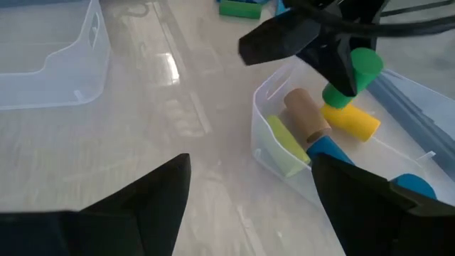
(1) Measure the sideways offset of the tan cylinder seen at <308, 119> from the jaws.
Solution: The left-right offset of the tan cylinder seen at <308, 119> with respect to the end effector is 8.0cm to the right.
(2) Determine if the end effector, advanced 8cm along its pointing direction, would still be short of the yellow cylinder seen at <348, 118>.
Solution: yes
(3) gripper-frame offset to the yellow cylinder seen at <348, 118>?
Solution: The fingertips will meet the yellow cylinder seen at <348, 118> after a gripper-frame move of 12.9cm to the right, 2.7cm down and 15.8cm forward.
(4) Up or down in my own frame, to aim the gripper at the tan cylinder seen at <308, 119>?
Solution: For pointing at the tan cylinder seen at <308, 119>, the required vertical shift in the gripper frame is down.
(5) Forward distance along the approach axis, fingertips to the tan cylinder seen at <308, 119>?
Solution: The forward offset of the tan cylinder seen at <308, 119> from the gripper's fingertips along the tool axis is 14.9cm.
